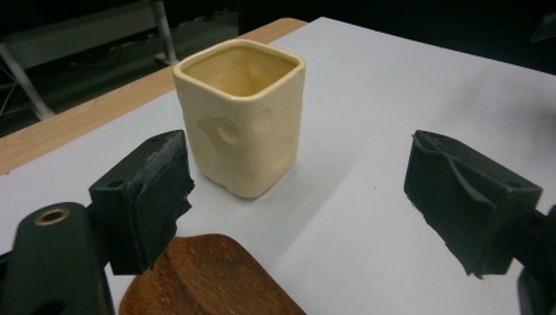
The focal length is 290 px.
How much distance separates the camera from the cup? (Unit: millimetres) Just the number. If something is missing from the image, reply 'null'.
190
